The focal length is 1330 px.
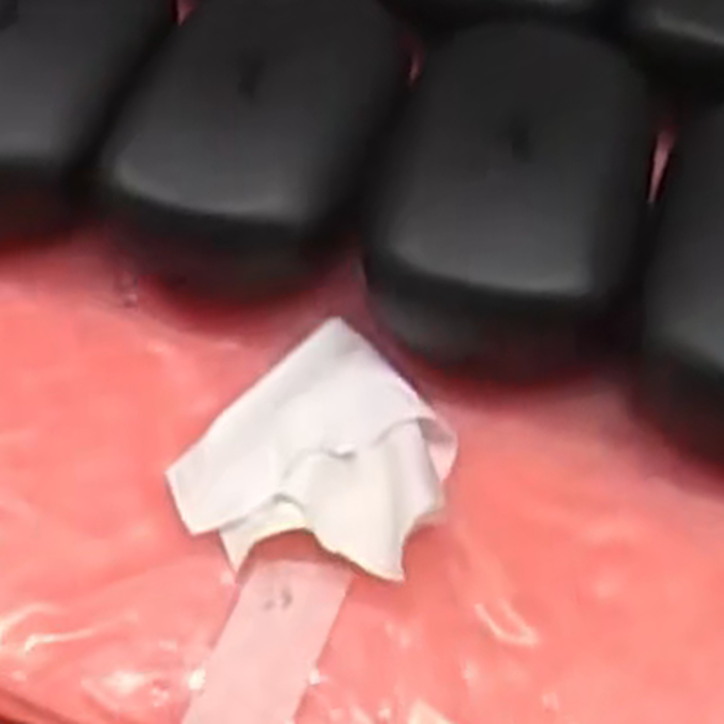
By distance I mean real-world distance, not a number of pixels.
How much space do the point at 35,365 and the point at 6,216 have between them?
3.6 cm

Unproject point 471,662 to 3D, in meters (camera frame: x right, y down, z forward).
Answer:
(0.021, 0.057, 0.253)

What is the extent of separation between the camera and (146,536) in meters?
0.27

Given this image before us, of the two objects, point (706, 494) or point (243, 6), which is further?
point (243, 6)

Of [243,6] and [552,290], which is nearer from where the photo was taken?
[552,290]

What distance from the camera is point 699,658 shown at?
250mm

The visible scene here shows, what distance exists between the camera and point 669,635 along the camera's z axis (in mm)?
254

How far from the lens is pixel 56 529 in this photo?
0.903 feet

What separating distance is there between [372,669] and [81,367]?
9.6 cm

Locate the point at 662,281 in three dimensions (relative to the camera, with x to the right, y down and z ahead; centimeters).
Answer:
(6.1, -1.6, 26.7)

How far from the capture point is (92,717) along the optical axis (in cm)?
25.2

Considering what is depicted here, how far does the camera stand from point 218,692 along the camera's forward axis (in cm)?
25.4

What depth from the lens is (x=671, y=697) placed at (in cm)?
24.7

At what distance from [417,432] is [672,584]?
0.06m

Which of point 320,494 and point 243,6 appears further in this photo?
point 243,6

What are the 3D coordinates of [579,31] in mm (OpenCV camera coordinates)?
(51, -78, 311)

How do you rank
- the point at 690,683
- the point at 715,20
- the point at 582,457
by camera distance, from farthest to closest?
the point at 715,20, the point at 582,457, the point at 690,683

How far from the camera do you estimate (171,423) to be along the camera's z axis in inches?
11.32

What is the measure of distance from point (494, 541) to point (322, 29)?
0.418 feet

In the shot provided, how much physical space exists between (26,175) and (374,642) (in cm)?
13.2

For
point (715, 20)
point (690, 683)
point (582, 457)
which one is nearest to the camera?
point (690, 683)

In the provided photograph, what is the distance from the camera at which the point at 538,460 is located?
0.28 meters

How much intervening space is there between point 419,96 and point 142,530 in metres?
0.11
